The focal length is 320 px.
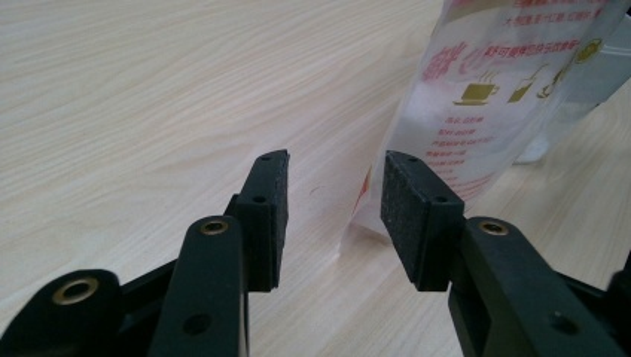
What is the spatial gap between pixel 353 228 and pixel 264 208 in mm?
137

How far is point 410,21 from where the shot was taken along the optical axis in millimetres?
390

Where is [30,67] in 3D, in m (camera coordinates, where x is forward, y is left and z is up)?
(0.254, 0.225, 0.088)

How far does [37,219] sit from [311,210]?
0.519 ft

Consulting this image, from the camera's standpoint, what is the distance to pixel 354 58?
1.065 feet

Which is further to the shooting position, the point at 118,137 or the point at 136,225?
the point at 118,137

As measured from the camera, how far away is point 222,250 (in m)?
0.065

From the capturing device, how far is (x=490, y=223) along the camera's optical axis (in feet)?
0.248

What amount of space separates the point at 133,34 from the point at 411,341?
337mm

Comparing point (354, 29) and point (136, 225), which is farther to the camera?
point (354, 29)

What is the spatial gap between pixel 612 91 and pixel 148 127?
31.0 cm

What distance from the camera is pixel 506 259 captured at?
0.064 m

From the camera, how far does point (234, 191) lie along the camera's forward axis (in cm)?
21.2

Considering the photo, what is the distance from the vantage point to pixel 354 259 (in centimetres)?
19.4

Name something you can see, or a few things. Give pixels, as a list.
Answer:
- pouch (482,112)

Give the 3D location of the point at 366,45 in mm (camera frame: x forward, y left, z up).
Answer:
(344, -55, 142)

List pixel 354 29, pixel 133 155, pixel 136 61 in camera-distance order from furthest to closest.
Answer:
pixel 354 29, pixel 136 61, pixel 133 155

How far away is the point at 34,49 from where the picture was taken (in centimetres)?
26.7
